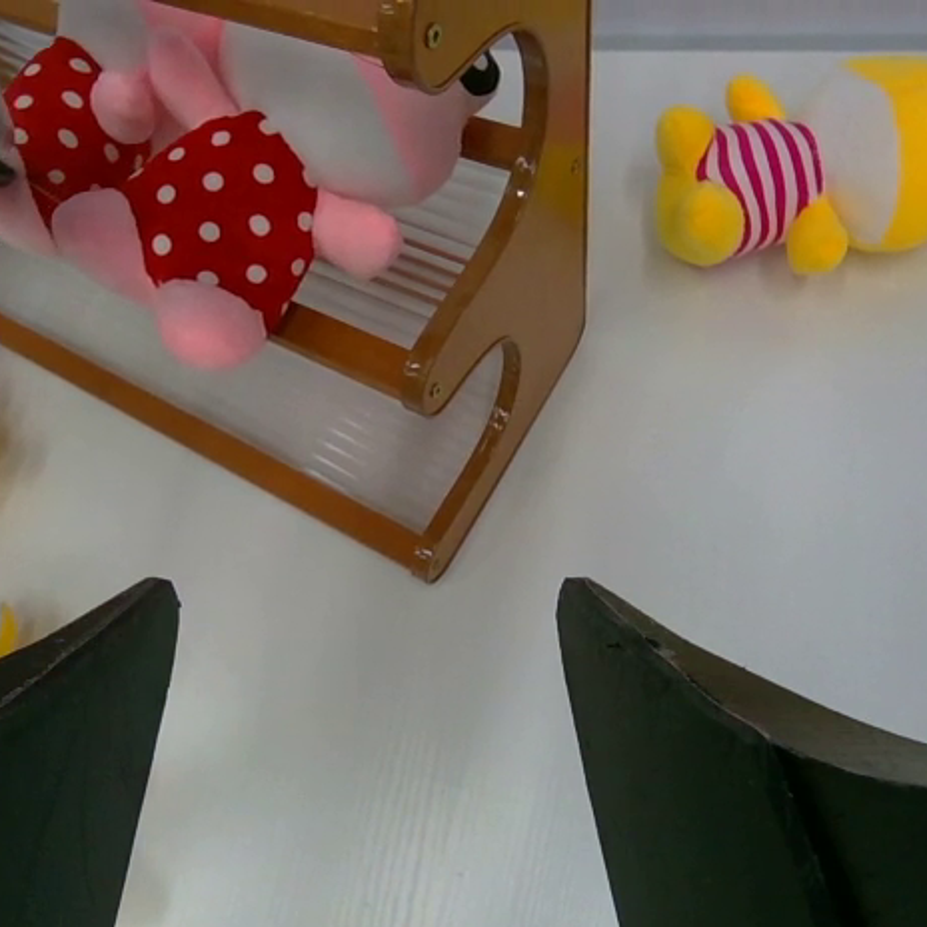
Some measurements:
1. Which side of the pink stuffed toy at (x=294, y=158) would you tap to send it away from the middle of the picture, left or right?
right
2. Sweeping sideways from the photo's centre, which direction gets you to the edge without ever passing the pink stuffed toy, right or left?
right
